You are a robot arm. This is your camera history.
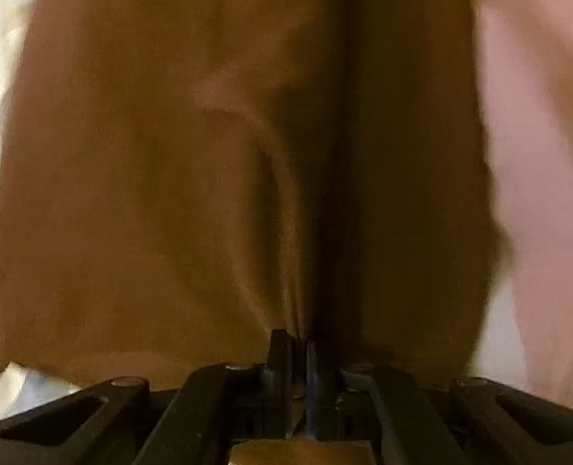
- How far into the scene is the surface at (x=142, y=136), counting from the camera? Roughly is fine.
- 0.19 m
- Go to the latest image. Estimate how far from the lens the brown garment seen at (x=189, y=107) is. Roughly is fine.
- 0.18 m
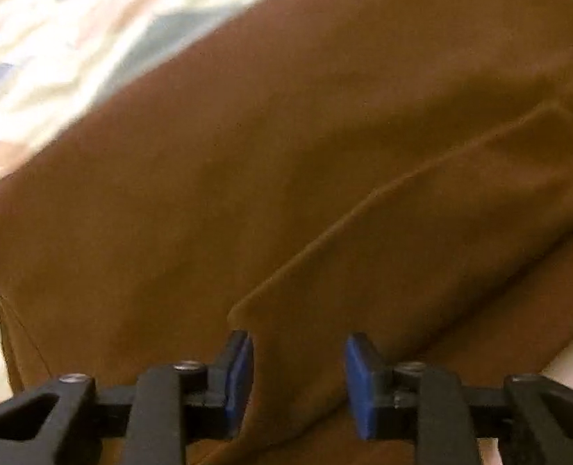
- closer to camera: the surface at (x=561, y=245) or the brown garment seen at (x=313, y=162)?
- the surface at (x=561, y=245)
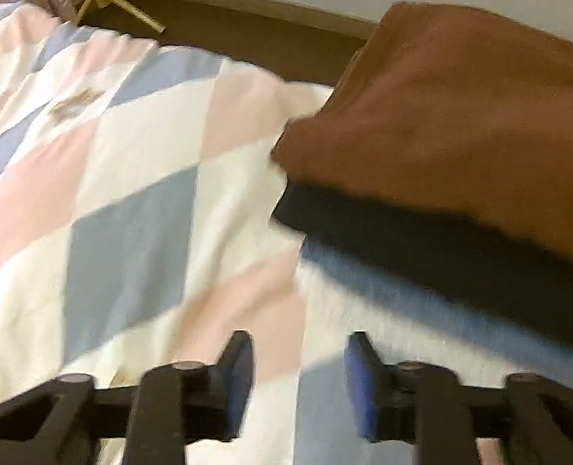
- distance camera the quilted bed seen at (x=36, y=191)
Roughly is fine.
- 0.50 m
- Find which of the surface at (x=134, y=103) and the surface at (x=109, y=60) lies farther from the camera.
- the surface at (x=109, y=60)
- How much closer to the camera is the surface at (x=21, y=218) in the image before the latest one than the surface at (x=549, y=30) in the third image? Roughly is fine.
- 0.93 m
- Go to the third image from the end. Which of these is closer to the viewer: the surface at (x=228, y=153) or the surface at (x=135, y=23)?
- the surface at (x=228, y=153)
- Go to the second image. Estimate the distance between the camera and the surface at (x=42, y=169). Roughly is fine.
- 0.25 m
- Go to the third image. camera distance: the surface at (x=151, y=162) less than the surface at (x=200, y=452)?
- no
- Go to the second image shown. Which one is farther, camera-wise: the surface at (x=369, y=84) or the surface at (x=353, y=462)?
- the surface at (x=369, y=84)
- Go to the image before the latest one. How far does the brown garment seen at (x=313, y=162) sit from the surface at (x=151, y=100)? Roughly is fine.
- 0.10 m
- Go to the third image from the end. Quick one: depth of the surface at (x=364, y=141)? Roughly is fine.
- 0.15 m
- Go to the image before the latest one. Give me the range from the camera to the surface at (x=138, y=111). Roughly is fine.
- 0.26 m
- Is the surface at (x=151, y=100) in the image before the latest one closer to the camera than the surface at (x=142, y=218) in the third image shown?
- yes
